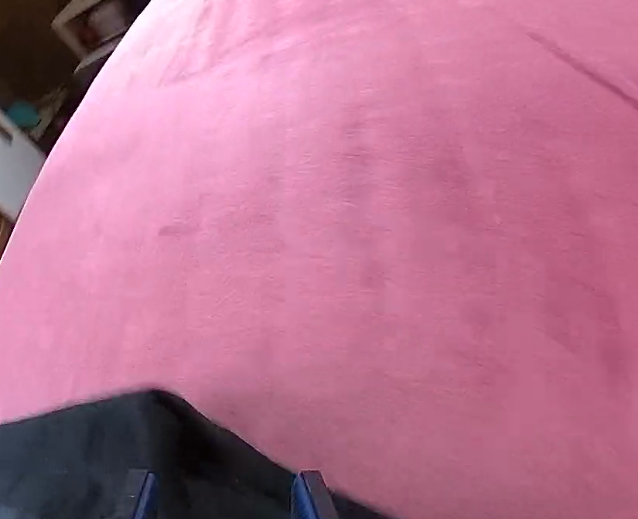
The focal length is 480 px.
Q: Who's farther from the camera here, point 370,233 or point 192,479?
[A] point 192,479
[B] point 370,233
A: B
Q: Kindly provide the distance between point 52,502 and point 405,358.
[A] 6.6in
[B] 14.4in
[C] 3.1in
A: A
Q: Compute the depth of point 347,247 in camera coordinates.
[A] 5.4in
[B] 3.4in
[C] 8.7in
[D] 2.1in
A: C
Q: distance camera point 464,165
[A] 5.5in
[B] 9.1in
A: B
Q: depth check: point 405,358 vs point 506,450, which is farther
[A] point 506,450
[B] point 405,358
A: B
Q: What distance is point 52,502 from the camera at?
[A] 4.5in
[B] 6.7in
A: B
